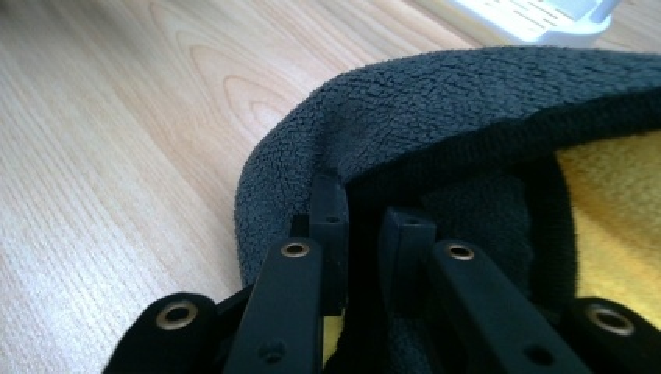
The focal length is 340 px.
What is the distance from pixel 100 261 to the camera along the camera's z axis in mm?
115

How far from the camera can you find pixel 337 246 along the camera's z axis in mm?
72

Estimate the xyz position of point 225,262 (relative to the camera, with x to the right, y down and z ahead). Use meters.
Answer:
(-0.037, 0.027, 0.119)

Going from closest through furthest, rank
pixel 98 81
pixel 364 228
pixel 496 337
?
pixel 496 337 < pixel 364 228 < pixel 98 81

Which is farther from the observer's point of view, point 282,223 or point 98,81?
point 98,81

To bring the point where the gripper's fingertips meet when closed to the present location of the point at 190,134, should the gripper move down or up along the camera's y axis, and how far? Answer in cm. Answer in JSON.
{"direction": "up", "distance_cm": 2.9}

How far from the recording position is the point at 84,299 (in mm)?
108

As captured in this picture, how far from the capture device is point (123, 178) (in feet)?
0.432

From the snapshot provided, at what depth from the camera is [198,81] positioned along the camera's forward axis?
6.41 inches

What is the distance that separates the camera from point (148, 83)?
15.9 centimetres

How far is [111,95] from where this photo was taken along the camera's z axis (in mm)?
153

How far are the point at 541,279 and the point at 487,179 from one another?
0.035 metres

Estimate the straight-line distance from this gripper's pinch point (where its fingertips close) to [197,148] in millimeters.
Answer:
75

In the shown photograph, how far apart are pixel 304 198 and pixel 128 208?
0.246 feet

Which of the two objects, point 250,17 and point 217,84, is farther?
point 250,17

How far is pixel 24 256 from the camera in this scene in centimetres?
11.3

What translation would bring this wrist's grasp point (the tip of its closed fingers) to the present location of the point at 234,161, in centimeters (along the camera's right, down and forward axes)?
(-4.9, -1.7, 2.9)

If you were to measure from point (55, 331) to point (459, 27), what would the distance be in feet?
0.791

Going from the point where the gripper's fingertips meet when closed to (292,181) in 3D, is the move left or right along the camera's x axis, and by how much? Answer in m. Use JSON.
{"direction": "left", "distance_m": 0.019}

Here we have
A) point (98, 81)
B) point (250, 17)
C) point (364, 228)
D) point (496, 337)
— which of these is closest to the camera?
point (496, 337)

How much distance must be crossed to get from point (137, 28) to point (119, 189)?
10.0 cm

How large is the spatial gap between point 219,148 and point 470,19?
16.5 centimetres

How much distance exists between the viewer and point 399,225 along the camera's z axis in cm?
7.4

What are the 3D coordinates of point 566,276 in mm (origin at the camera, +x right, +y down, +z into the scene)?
(73, 28, 103)

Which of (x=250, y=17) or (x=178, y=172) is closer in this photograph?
(x=178, y=172)

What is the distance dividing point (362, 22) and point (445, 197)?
14.0 cm

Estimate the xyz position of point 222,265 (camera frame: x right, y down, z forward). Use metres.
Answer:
(-0.038, 0.028, 0.119)
